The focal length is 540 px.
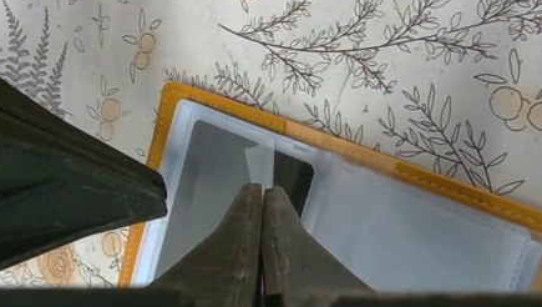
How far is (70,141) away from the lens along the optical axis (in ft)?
0.571

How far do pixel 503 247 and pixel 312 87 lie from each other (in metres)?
0.080

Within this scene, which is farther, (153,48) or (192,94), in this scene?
(153,48)

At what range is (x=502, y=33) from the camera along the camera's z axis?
15.3cm

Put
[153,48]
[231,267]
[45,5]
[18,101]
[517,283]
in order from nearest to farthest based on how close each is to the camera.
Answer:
[231,267] → [517,283] → [18,101] → [153,48] → [45,5]

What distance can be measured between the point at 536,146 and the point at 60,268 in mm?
219

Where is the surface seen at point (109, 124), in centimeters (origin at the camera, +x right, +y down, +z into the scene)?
(-7.5, -1.4, 24.7)

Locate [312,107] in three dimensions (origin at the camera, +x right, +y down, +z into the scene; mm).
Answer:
(14, -16, 188)

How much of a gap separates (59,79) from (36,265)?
3.77 inches

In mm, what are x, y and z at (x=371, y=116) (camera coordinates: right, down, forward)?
(33, -12, 175)

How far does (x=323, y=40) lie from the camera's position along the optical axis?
18.5 centimetres

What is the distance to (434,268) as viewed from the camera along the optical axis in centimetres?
15.8

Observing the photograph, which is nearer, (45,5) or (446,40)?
(446,40)

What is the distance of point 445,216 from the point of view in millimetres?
156

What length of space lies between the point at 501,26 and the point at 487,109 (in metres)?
0.024

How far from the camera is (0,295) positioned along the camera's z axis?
0.112 ft

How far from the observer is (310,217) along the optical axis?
0.177 metres

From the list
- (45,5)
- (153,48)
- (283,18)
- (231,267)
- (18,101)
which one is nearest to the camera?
(231,267)

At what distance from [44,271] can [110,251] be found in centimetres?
5.3

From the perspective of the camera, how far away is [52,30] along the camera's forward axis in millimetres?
273

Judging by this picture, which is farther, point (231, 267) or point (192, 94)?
point (192, 94)

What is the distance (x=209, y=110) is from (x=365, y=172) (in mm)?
64

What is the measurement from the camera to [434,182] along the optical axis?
0.522ft
